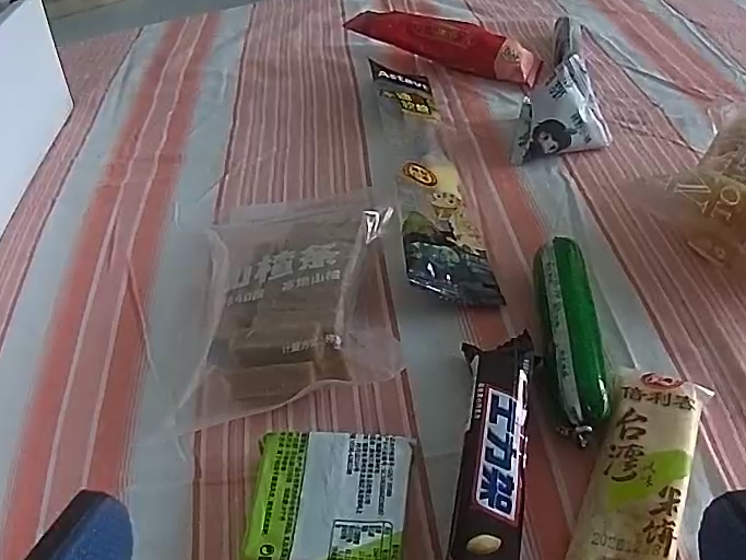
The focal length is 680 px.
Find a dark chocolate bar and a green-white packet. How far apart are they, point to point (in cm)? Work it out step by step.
Dark chocolate bar: at (490, 480), depth ≈ 20.1 cm
Green-white packet: at (328, 504), depth ≈ 20.6 cm
Gap across the image ≈ 5.1 cm
Depth gap = 20.6 − 20.1 = 0.5 cm
Total distance = √(gap across the image² + depth gap²) = √(5.1² + 0.5²) = 5.1 cm
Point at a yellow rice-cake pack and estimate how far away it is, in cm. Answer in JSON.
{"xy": [629, 508], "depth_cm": 19.5}
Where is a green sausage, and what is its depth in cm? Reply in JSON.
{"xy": [567, 329], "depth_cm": 24.2}
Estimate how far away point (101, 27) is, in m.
2.065
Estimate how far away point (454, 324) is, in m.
0.275
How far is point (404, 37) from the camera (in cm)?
42.9
